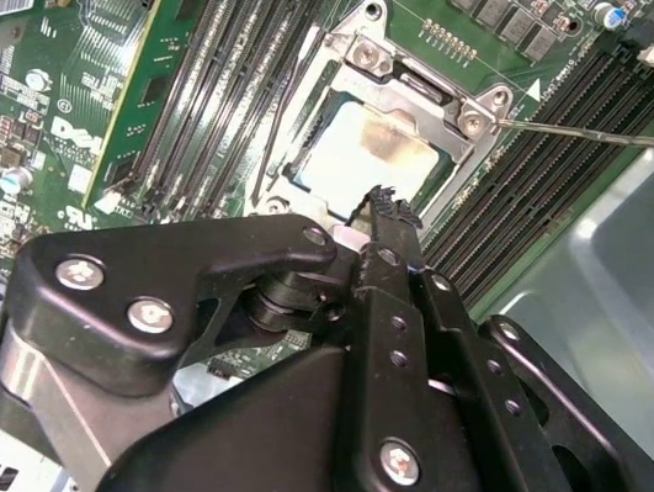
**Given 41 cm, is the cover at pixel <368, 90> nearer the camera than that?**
yes

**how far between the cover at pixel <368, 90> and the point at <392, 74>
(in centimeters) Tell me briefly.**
Around 1 cm, point to point.

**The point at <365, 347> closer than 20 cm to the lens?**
yes

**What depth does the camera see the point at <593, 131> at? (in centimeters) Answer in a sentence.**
The camera is 18 cm from the point at <593, 131>.

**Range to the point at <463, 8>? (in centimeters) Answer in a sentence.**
I'd estimate 16 cm.

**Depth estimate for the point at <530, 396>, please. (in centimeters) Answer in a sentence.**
It's about 10 cm away.

